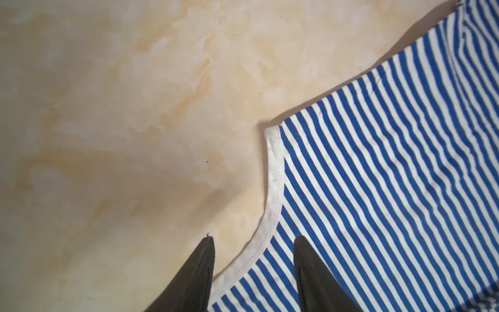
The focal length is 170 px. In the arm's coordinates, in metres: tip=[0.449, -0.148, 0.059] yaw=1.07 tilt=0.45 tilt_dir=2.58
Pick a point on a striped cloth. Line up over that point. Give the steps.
Striped cloth: pixel (388, 195)
Spot straight below the gripper: (247, 215)
Error right in the picture ≈ 0.123 m
Error up in the picture ≈ 0.014 m
Picture right, in the arm's axes = (cos(yaw), sin(yaw)) = (cos(1.07), sin(1.07)) = (0.480, 0.877)
Picture up, in the arm's axes = (-sin(yaw), cos(yaw)) = (-0.877, 0.480)
Move = error right * picture right + error up * picture up = 0.123 * (0.480, 0.877) + 0.014 * (-0.877, 0.480) = (0.047, 0.115) m
Goal = tip + move = (0.449, -0.148) + (0.047, 0.115) = (0.496, -0.033) m
Distance to move = sqrt(0.047^2 + 0.115^2) = 0.124 m
Lined up before moving (within 0.02 m)? 0.124 >= 0.02, so no
